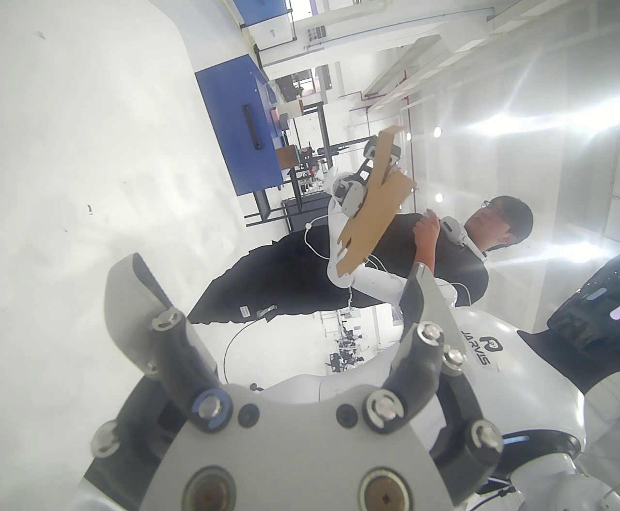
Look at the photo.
* **closer one (the spot at pixel 442,192, the spot at pixel 256,334):** The spot at pixel 256,334.
* **camera-to-spot at pixel 71,348 distance:** 212mm.
* **the spot at pixel 62,274 camera range:** 219mm.
* **range the spot at pixel 256,334 to the spot at pixel 62,274:** 2563mm.
* **depth of the spot at pixel 100,132:** 295mm.
* **depth at the spot at pixel 118,170:** 316mm.
